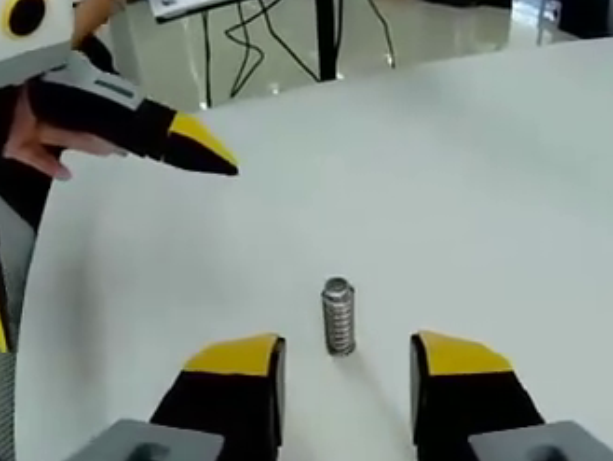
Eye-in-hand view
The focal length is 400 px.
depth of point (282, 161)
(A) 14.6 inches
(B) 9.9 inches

A

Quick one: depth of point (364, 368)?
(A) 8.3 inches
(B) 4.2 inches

A

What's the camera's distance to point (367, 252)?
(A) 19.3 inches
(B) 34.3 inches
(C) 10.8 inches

C

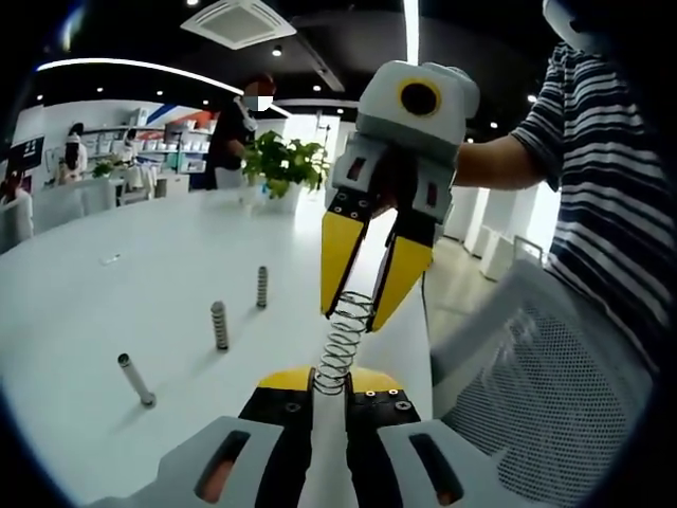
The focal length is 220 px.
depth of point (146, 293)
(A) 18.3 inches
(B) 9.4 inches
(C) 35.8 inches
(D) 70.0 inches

B

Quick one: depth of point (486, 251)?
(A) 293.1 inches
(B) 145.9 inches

B

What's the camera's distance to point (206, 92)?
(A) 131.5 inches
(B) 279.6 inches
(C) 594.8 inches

A

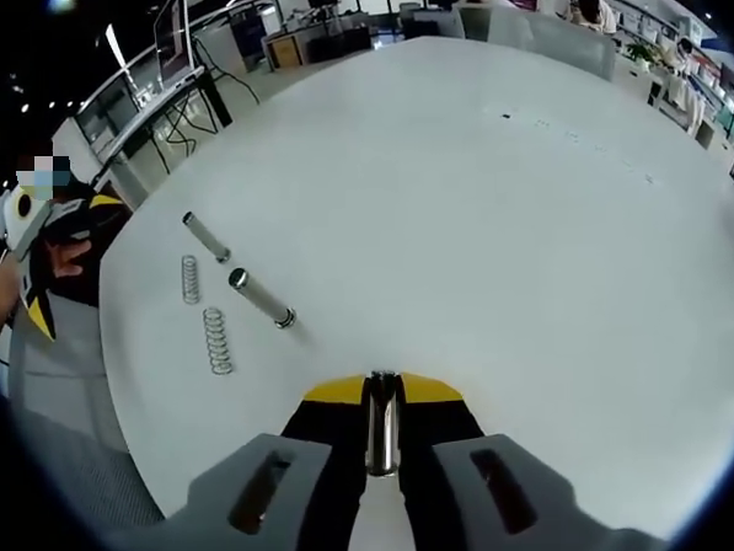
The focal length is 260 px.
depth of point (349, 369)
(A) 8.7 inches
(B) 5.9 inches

B

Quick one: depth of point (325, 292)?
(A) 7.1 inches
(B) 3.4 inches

A

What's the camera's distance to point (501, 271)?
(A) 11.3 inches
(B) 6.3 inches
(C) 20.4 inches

B

